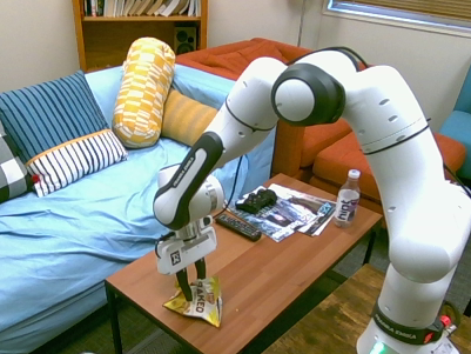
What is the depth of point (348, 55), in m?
0.831
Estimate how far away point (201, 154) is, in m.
0.938
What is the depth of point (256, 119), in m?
0.887
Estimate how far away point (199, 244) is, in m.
1.213
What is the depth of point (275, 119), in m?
0.899
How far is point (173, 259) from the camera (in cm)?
114.4
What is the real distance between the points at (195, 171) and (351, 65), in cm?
35.0
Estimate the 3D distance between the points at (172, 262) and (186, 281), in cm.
7.9
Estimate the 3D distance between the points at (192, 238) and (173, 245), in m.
0.058
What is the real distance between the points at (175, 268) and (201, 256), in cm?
10.8
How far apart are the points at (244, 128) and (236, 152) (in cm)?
5.3
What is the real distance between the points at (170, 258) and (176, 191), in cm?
21.1
